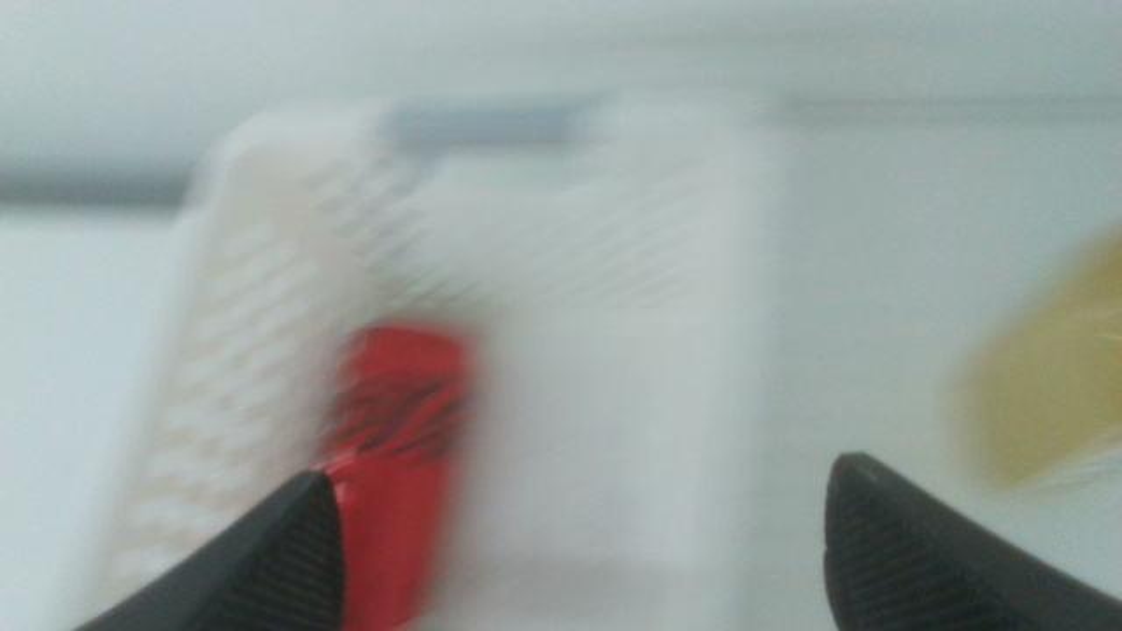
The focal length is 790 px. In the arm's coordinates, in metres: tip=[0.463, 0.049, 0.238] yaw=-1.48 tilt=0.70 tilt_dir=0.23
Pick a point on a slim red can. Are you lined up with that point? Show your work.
Slim red can: pixel (402, 460)
Spot straight below the gripper: (646, 560)
Gap right in the image ≈ -0.102 m
Gap up in the image ≈ 0.045 m
Image right, in the arm's axes = (cos(yaw), sin(yaw)) = (cos(-1.48), sin(-1.48)) = (0.091, -0.996)
Image up, in the arm's axes = (-sin(yaw), cos(yaw)) = (0.996, 0.091)
Move = gap right · image right + gap up · image up = -0.102 · (0.091, -0.996) + 0.045 · (0.996, 0.091) = (0.036, 0.106) m
Target = tip + move = (0.463, 0.049) + (0.036, 0.106) = (0.499, 0.155) m
Distance to move = √(0.036² + 0.106²) = 0.112 m
Lined up (within 0.02 m)? 0.112 ≥ 0.02, so no
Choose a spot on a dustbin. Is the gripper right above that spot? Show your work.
Dustbin: pixel (525, 351)
Spot straight below the gripper: (646, 560)
Gap right in the image ≈ -0.051 m
Gap up in the image ≈ 0.095 m
Image right, in the arm's axes = (cos(yaw), sin(yaw)) = (cos(-1.48), sin(-1.48)) = (0.091, -0.996)
Image up, in the arm's axes = (-sin(yaw), cos(yaw)) = (0.996, 0.091)
Move = gap right · image right + gap up · image up = -0.051 · (0.091, -0.996) + 0.095 · (0.996, 0.091) = (0.090, 0.059) m
Target = tip + move = (0.463, 0.049) + (0.090, 0.059) = (0.553, 0.108) m
Distance to move = √(0.090² + 0.059²) = 0.108 m
Lined up (within 0.02 m)? 0.108 ≥ 0.02, so no
